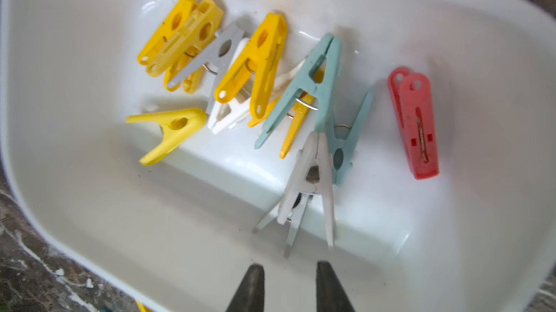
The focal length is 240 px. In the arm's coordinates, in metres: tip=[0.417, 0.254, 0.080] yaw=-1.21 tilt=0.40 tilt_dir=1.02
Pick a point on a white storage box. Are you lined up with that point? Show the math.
White storage box: at (451, 244)
Spot straight below the gripper: (314, 207)
Offset right in the picture ≈ 0.071 m
Offset up in the picture ≈ 0.001 m
Picture right, in the arm's axes = (cos(yaw), sin(yaw)) = (cos(-1.21), sin(-1.21)) = (0.353, -0.936)
Picture up, in the arm's axes = (-sin(yaw), cos(yaw)) = (0.936, 0.353)
Move = offset right · picture right + offset up · picture up = 0.071 · (0.353, -0.936) + 0.001 · (0.936, 0.353) = (0.026, -0.066) m
Goal = tip + move = (0.417, 0.254) + (0.026, -0.066) = (0.443, 0.188) m
Length of the move = √(0.026² + (-0.066)²) = 0.071 m
Lined up (within 0.02 m)? 0.071 ≥ 0.02, so no
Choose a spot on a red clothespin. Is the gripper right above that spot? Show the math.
Red clothespin: at (409, 85)
Spot straight below the gripper: (314, 207)
Offset right in the picture ≈ 0.045 m
Offset up in the picture ≈ 0.072 m
Picture right, in the arm's axes = (cos(yaw), sin(yaw)) = (cos(-1.21), sin(-1.21)) = (0.353, -0.936)
Picture up, in the arm's axes = (-sin(yaw), cos(yaw)) = (0.936, 0.353)
Move = offset right · picture right + offset up · picture up = 0.045 · (0.353, -0.936) + 0.072 · (0.936, 0.353) = (0.083, -0.017) m
Goal = tip + move = (0.417, 0.254) + (0.083, -0.017) = (0.500, 0.237) m
Length of the move = √(0.083² + (-0.017)²) = 0.085 m
Lined up (within 0.02 m)? 0.085 ≥ 0.02, so no
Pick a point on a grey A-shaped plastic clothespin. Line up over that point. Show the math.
Grey A-shaped plastic clothespin: at (215, 56)
Spot straight below the gripper: (314, 207)
Offset right in the picture ≈ -0.059 m
Offset up in the picture ≈ 0.088 m
Picture right, in the arm's axes = (cos(yaw), sin(yaw)) = (cos(-1.21), sin(-1.21)) = (0.353, -0.936)
Picture up, in the arm's axes = (-sin(yaw), cos(yaw)) = (0.936, 0.353)
Move = offset right · picture right + offset up · picture up = -0.059 · (0.353, -0.936) + 0.088 · (0.936, 0.353) = (0.062, 0.086) m
Goal = tip + move = (0.417, 0.254) + (0.062, 0.086) = (0.479, 0.340) m
Length of the move = √(0.062² + 0.086²) = 0.106 m
Lined up to begin with (within 0.02 m)? 0.106 ≥ 0.02, so no
